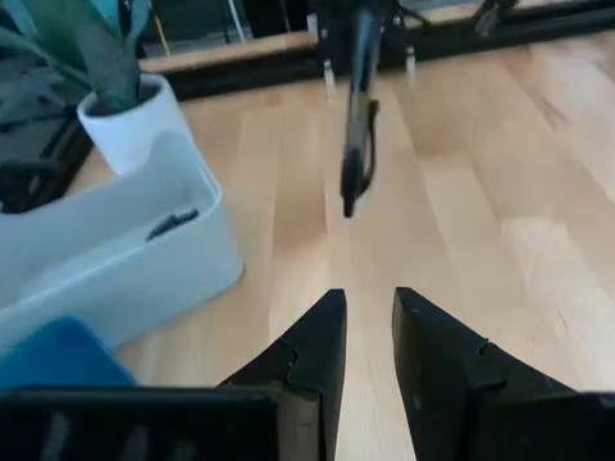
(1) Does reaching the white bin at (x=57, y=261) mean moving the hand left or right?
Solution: left
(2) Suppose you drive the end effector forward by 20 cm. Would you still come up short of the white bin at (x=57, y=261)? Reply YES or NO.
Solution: YES
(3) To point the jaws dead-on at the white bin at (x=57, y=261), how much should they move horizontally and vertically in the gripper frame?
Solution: left by 26.1 cm, then down by 9.5 cm
